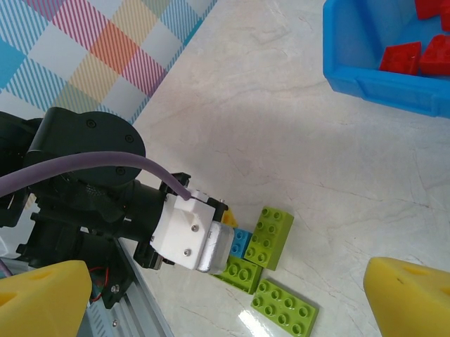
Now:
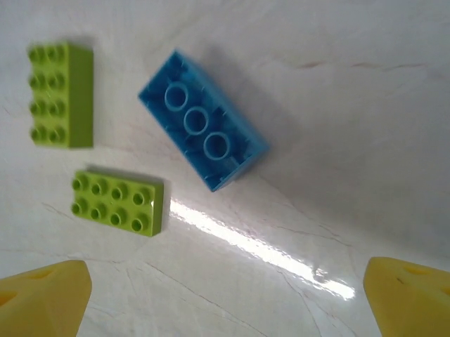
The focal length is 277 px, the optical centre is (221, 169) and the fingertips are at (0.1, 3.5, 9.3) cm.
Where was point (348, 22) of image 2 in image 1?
out of view
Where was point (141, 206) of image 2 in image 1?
[303, 318]
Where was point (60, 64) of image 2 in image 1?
[278, 221]
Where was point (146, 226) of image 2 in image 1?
[302, 332]
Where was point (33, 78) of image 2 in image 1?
[259, 223]
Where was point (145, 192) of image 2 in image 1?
[308, 310]
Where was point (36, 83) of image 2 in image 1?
[260, 225]
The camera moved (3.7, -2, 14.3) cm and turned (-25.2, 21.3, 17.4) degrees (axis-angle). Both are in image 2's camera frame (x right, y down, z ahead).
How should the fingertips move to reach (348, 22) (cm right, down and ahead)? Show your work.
In image 1: out of view, so can't triangulate
Depth ~ 12.4 cm
Right of the camera = (x - centre x) * depth / focal length = (348 - 221) * 12.4 / 277 = 5.7 cm
Down from the camera = (y - centre y) * depth / focal length = (22 - 169) * 12.4 / 277 = -6.6 cm
From the fingertips = (right, down, depth) - fingertips = (5.7, -6.6, 12.4) - (0.1, 3.5, 9.3) = (5.6, -10.1, 3.1) cm
Would the fingertips close on that exact spot? no
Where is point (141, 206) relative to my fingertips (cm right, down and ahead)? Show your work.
In image 1: (303, 318)
Lens distortion: small
Without the rotation = (303, 318) rotated by (25.2, -21.3, -17.4) degrees = (212, 169)
Disparity in x = 212 - 141 = 71 px
Pixels from centre = 212 - 221 = -9 px
Depth = (focal length * move right - pixels from centre * move ahead) / disparity = (277 * 3.7 - (-9) * 14.3) / 71 = (1024.9 - (-128.7)) / 71 = 1153.6 / 71 = 16.2 cm
Right of the camera = (x - centre x) * depth / focal length = (141 - 221) * 16.2 / 277 = -4.7 cm
Down from the camera = (y - centre y) * depth / focal length = (206 - 169) * 16.2 / 277 = 2.2 cm
From the fingertips = (right, down, depth) - fingertips = (-4.7, 2.2, 16.2) - (0.1, 3.5, 9.3) = (-4.8, -1.3, 6.9) cm
Would the fingertips close on that exact spot? no
